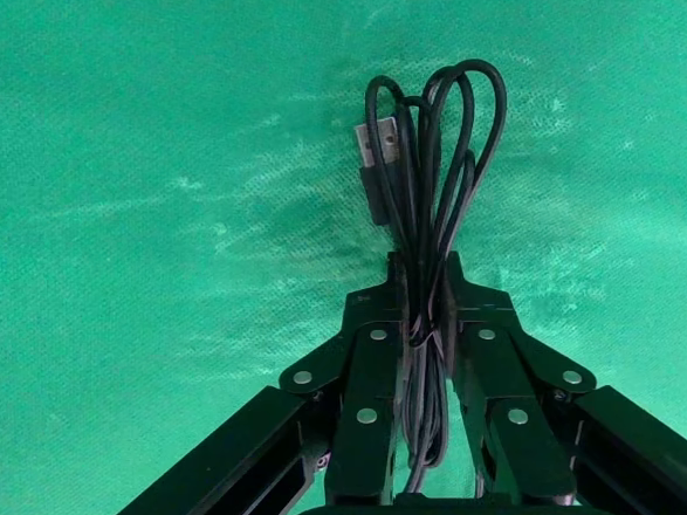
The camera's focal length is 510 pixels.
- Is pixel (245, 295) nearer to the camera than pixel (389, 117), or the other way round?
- Pixel (389, 117).
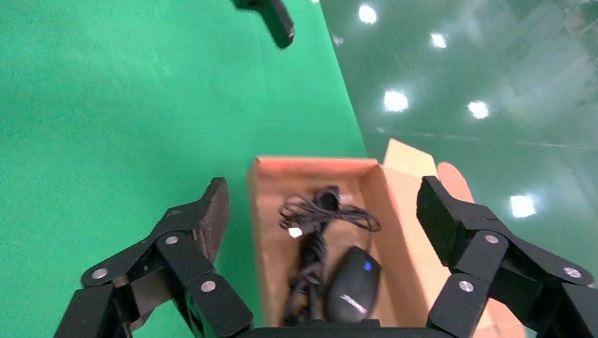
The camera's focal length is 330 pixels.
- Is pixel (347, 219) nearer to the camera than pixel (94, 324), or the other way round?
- Pixel (94, 324).
